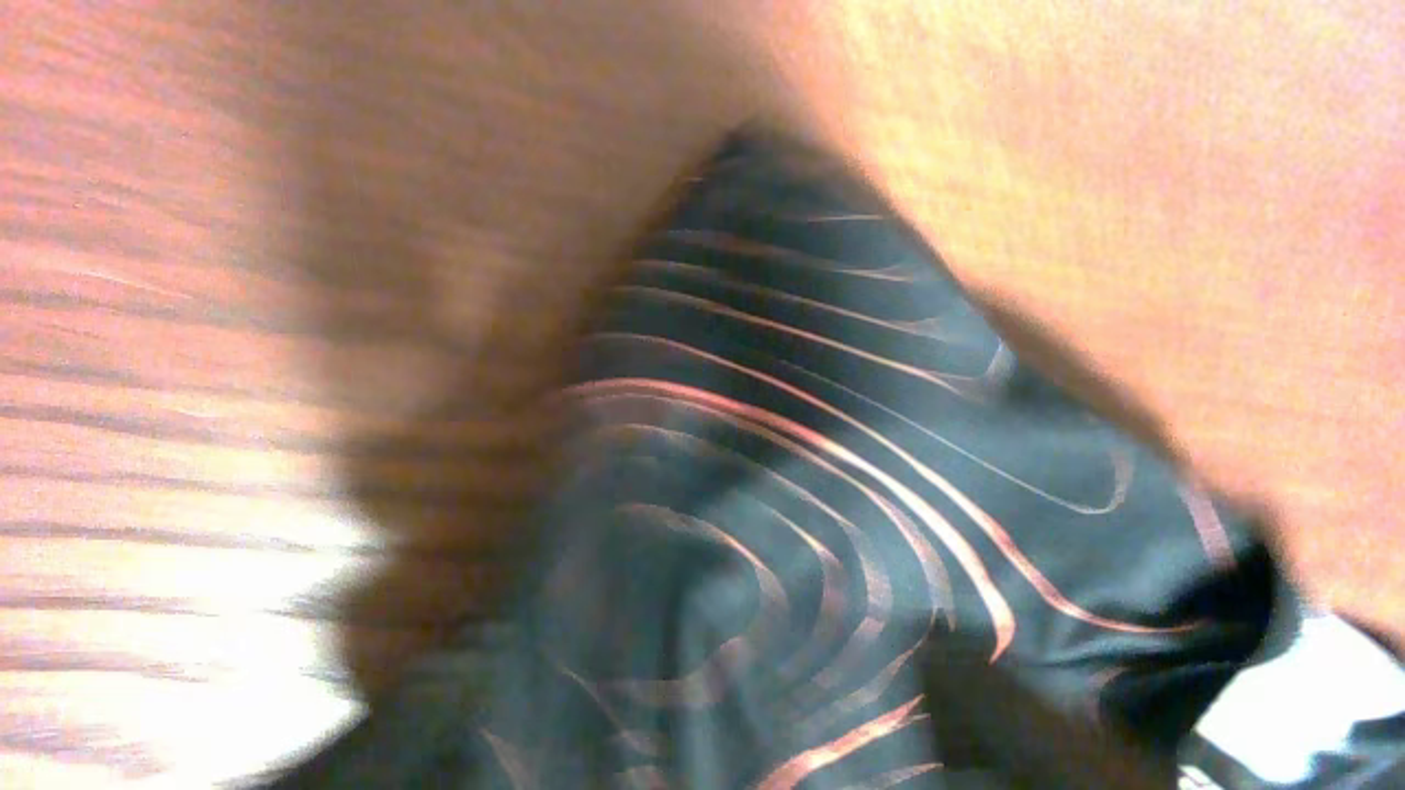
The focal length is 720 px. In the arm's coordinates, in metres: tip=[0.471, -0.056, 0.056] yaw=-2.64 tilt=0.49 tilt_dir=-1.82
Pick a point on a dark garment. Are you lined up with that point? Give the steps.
Dark garment: at (846, 497)
Going straight down, the gripper lands at: (612, 532)
Offset right in the picture ≈ 0.054 m
Offset up in the picture ≈ 0.003 m
Picture right, in the arm's axes = (cos(yaw), sin(yaw)) = (cos(-2.64), sin(-2.64)) = (-0.877, -0.481)
Picture up, in the arm's axes = (-sin(yaw), cos(yaw)) = (0.481, -0.877)
Move = offset right × picture right + offset up × picture up = 0.054 × (-0.877, -0.481) + 0.003 × (0.481, -0.877) = (-0.046, -0.029) m
Target = tip + move = (0.471, -0.056) + (-0.046, -0.029) = (0.425, -0.085) m
Length of the move = √((-0.046)² + (-0.029)²) = 0.054 m
Lined up (within 0.02 m)? 0.054 ≥ 0.02, so no
